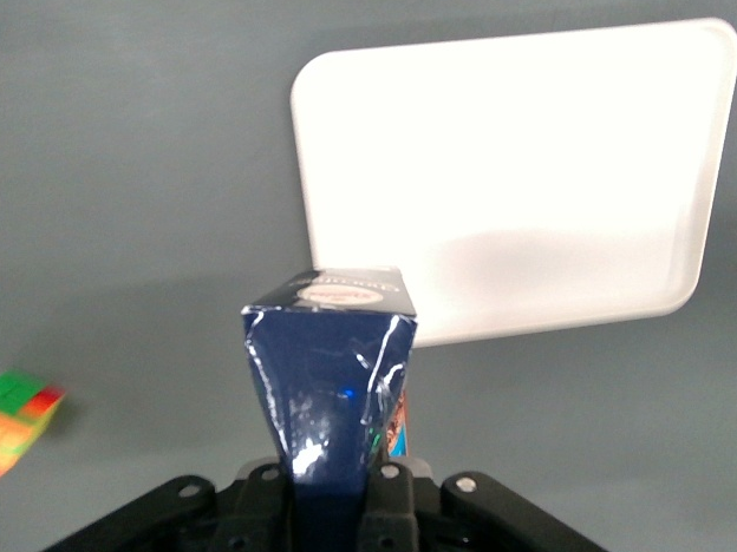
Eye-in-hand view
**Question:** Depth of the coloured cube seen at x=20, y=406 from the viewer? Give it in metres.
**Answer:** The coloured cube seen at x=20, y=406 sits about 0.350 metres away.

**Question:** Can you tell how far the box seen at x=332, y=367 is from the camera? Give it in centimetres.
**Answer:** It's 10.8 centimetres away.

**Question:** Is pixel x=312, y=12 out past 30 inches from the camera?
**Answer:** No.

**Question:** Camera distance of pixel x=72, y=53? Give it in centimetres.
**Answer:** 29.3 centimetres.

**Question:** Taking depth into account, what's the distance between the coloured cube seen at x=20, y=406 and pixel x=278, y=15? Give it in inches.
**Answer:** Roughly 13.6 inches in a straight line.

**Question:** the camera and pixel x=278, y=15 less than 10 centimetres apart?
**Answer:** No.

